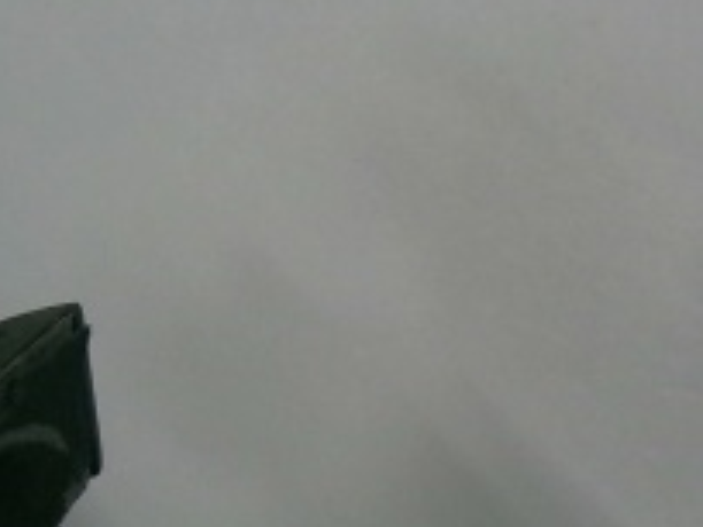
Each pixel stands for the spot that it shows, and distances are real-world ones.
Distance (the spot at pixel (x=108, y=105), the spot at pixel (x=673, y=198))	5.5 inches
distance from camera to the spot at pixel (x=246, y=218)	6.9 inches
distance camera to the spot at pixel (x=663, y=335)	6.1 inches
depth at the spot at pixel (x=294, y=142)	7.2 inches
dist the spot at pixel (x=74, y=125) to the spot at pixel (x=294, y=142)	2.1 inches
